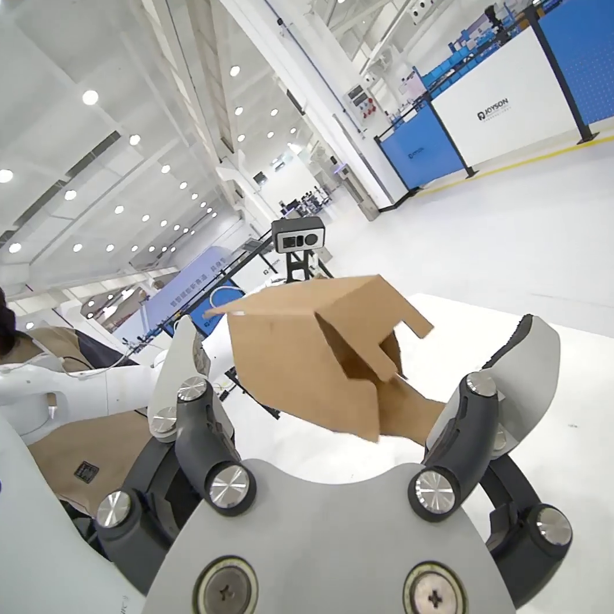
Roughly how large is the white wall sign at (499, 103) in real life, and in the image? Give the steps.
True size ~ 100.5 cm
Opposite edges: (447, 128), (555, 77)
Size in the image = sqrt((555 - 447)**2 + (128 - 77)**2) = 119 px
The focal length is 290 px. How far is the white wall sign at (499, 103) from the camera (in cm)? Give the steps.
Depth = focal length * true size / size in the image = 290 * 100.5 / 119 = 244.9 cm
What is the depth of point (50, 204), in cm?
349.7
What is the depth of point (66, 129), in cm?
294.3
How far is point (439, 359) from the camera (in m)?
0.590
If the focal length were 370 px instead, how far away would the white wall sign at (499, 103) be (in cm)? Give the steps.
Depth = focal length * true size / size in the image = 370 * 100.5 / 119 = 312.5 cm
